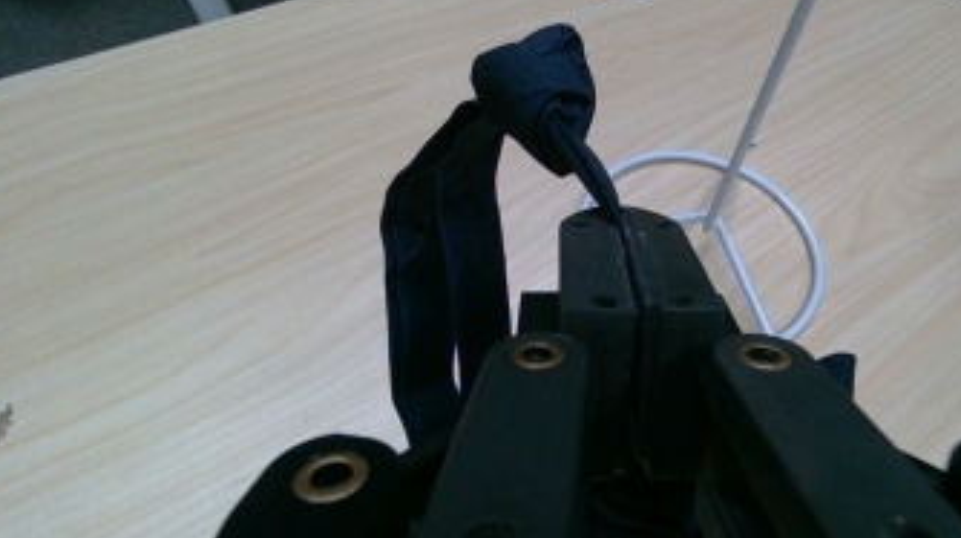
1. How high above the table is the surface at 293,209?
0 millimeters
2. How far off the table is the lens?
275 millimeters
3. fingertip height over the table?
182 millimeters
